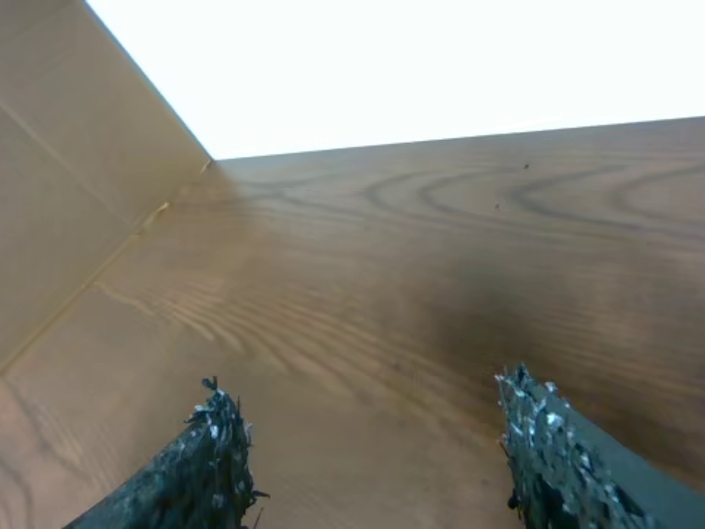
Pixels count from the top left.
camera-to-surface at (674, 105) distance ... 41.5 centimetres.
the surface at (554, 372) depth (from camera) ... 31.9 centimetres.
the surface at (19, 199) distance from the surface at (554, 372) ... 82.6 centimetres.
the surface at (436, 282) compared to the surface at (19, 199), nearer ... The surface at (436, 282).
